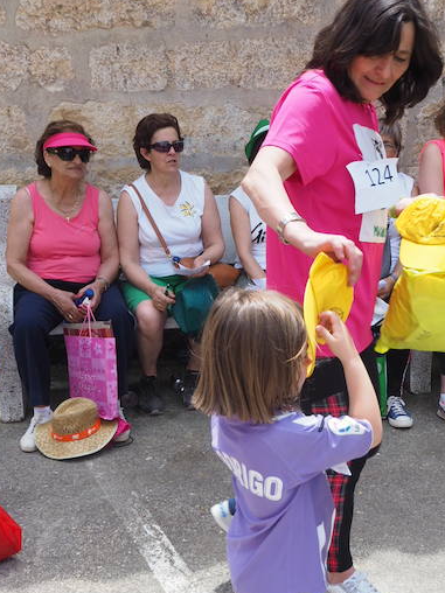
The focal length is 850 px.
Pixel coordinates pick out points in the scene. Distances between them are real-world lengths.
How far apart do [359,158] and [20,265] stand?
8.46ft

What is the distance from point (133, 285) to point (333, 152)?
8.25 ft

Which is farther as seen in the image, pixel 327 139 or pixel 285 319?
pixel 327 139

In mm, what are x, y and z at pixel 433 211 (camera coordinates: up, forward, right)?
(336, 3382, 843)

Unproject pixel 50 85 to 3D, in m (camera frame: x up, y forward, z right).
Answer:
(1.20, 5.09, -0.98)

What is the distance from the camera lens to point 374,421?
193 centimetres

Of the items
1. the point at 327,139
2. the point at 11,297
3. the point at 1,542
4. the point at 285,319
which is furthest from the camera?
the point at 11,297

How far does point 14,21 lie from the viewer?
4993 mm

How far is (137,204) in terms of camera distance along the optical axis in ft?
15.2

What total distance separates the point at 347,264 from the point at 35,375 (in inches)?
99.9

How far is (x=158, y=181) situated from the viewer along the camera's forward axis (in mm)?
4740

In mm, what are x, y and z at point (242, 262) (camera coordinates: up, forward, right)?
(190, 4789, 113)

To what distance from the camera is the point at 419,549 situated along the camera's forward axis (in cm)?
316

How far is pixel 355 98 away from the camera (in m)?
2.31

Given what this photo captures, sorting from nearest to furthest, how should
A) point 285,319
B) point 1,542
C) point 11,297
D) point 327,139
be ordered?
1. point 285,319
2. point 327,139
3. point 1,542
4. point 11,297

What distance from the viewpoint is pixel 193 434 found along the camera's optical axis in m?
4.19

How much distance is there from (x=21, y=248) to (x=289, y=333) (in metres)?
2.93

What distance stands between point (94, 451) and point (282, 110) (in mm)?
2198

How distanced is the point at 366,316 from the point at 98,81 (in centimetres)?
322

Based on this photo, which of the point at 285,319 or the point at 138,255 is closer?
the point at 285,319

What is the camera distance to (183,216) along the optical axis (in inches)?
185

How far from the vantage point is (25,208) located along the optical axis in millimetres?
4493
